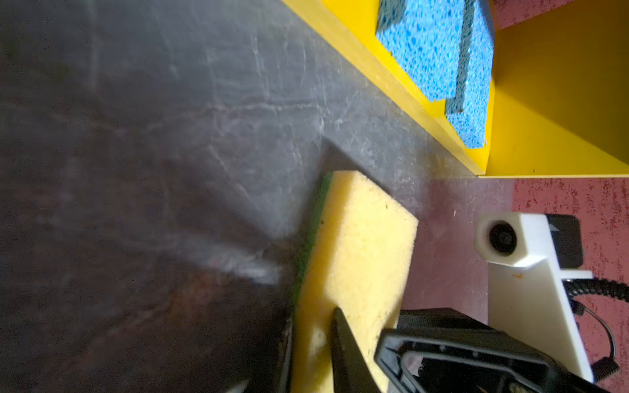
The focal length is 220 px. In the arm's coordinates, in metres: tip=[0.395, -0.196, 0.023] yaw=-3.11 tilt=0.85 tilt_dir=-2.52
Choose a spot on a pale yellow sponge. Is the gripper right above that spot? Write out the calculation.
Pale yellow sponge: pixel (359, 259)
Spot straight below the gripper: (312, 319)
Gap right in the picture ≈ 0.018 m
Gap up in the picture ≈ 0.022 m
Picture right, in the arm's axes = (cos(yaw), sin(yaw)) = (cos(-3.11), sin(-3.11)) = (-1.000, -0.032)
Picture up, in the arm's axes = (-sin(yaw), cos(yaw)) = (0.032, -1.000)
Move = gap right · picture right + gap up · picture up = 0.018 · (-1.000, -0.032) + 0.022 · (0.032, -1.000) = (-0.017, -0.023) m
Target = tip + move = (0.395, -0.196) + (-0.017, -0.023) = (0.378, -0.219) m
Length of the move = √((-0.017)² + (-0.023)²) = 0.029 m
Lined up (within 0.02 m)? 0.029 ≥ 0.02, so no
